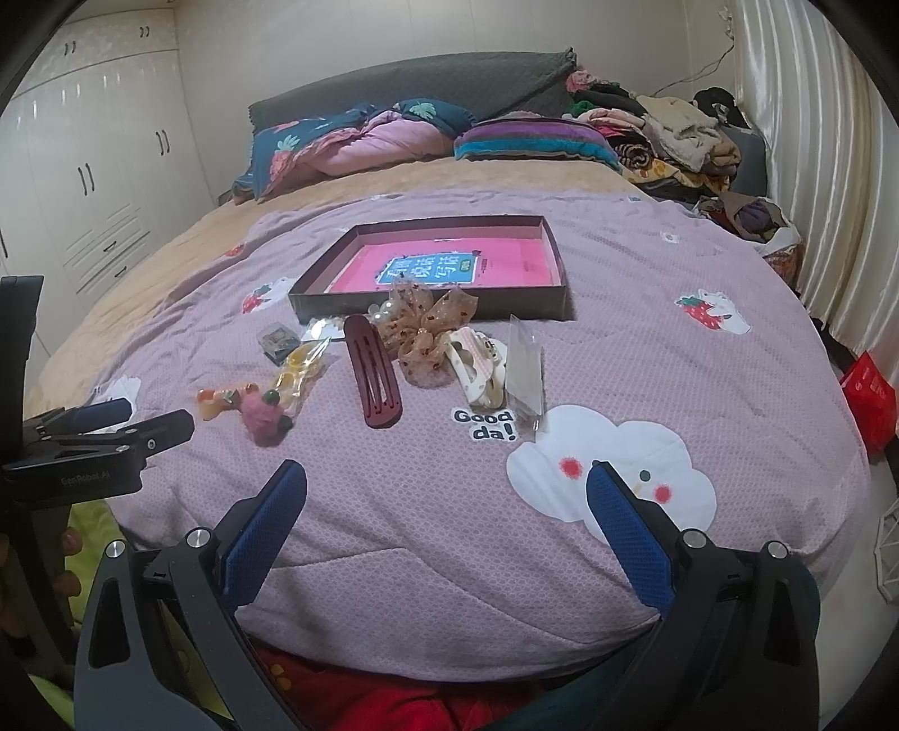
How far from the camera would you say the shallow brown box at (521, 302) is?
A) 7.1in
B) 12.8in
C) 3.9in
B
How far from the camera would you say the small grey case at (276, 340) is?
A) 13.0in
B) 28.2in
A
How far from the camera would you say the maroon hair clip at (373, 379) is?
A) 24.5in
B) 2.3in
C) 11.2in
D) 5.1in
C
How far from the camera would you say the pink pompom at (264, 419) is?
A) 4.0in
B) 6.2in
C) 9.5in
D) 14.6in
C
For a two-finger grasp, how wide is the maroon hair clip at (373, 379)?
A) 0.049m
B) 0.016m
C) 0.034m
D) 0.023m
C
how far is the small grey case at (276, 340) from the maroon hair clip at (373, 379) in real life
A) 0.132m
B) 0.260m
A
